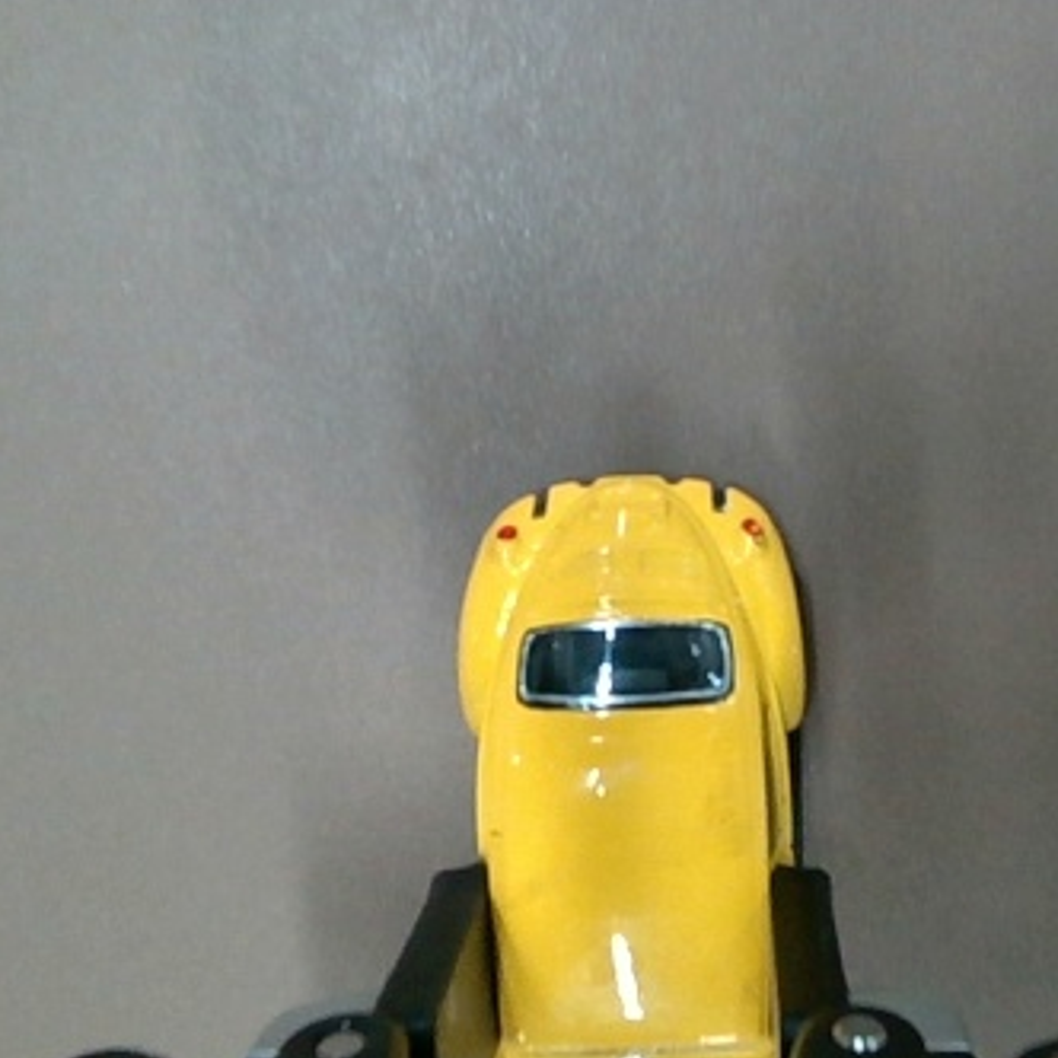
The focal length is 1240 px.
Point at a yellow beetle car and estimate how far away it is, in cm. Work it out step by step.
Location: (632, 658)
Opposite edges: (482, 847), (791, 847)
Apparent span = 791 − 482 = 309 px
Actual span ≈ 3.9 cm
Depth = focal length × actual span ÷ apparent span = 1240 × 3.9 ÷ 309 = 15.7 cm
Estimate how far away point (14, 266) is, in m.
0.173
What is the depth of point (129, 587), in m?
0.179
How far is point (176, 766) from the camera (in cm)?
18.1
